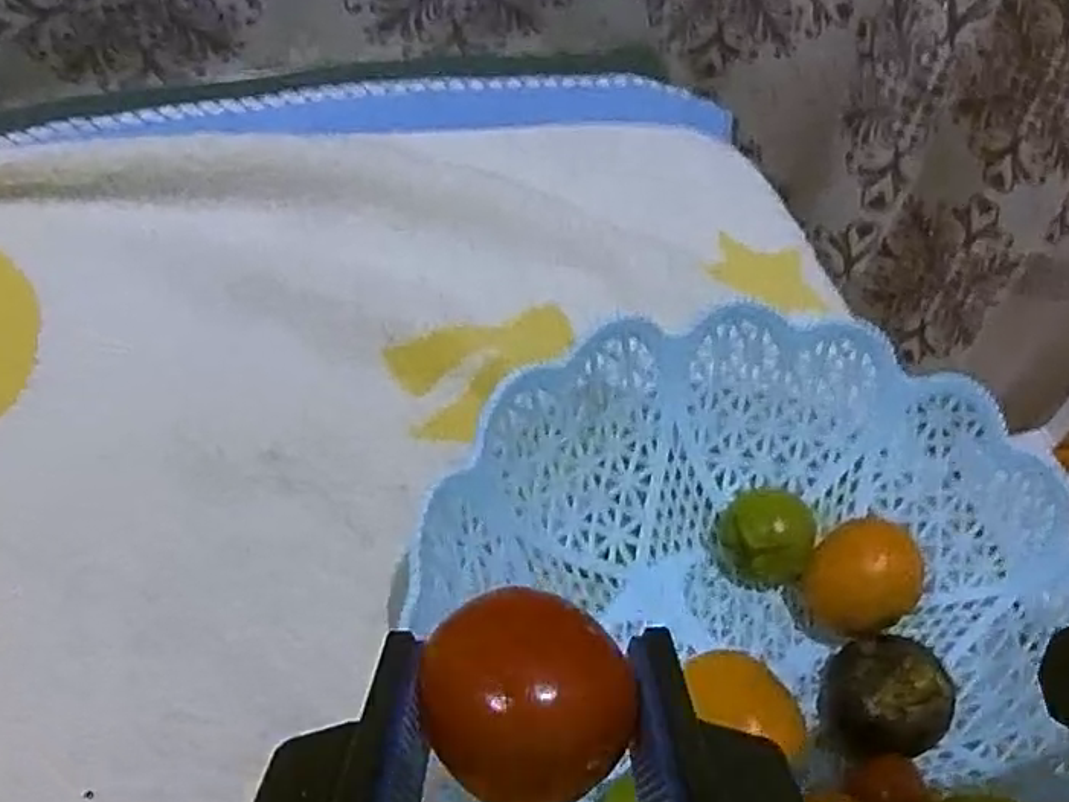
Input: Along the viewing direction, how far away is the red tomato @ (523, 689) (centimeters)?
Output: Somewhere near 10.4 centimeters.
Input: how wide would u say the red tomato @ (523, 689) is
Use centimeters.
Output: It's about 2.5 centimeters across.
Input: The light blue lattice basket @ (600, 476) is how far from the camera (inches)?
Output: About 11.0 inches.
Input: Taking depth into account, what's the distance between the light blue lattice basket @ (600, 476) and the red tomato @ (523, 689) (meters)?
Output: That's roughly 0.177 meters.
